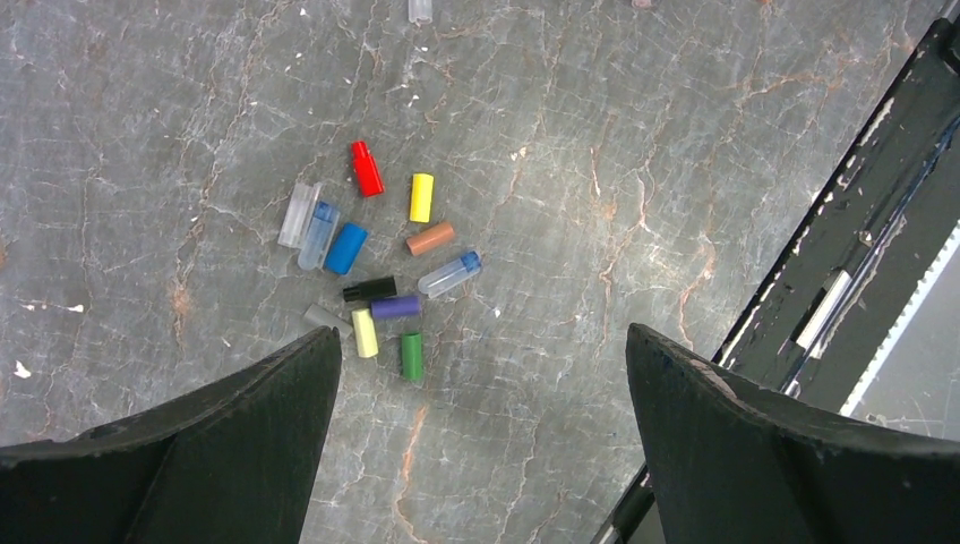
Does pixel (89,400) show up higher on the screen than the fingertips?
no
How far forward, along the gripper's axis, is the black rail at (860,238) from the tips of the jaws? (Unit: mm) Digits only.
184
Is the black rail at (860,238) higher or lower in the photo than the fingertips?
higher
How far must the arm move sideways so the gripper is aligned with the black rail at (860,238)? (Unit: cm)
30.0 to the right
